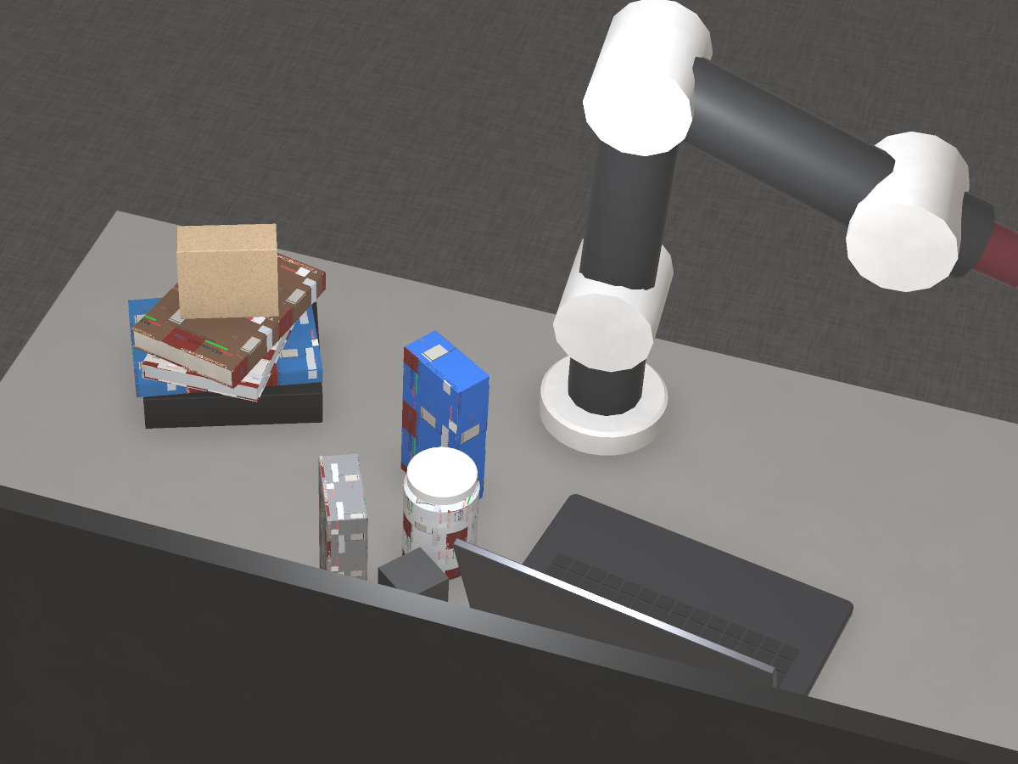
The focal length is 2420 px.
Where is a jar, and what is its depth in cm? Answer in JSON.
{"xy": [440, 505], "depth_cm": 235.9}
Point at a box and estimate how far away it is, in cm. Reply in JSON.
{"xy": [227, 271], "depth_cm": 250.3}
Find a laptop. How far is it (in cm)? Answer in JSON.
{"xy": [663, 592], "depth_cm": 242.2}
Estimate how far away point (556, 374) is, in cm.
261.3
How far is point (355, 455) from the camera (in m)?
2.321
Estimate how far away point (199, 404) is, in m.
2.555
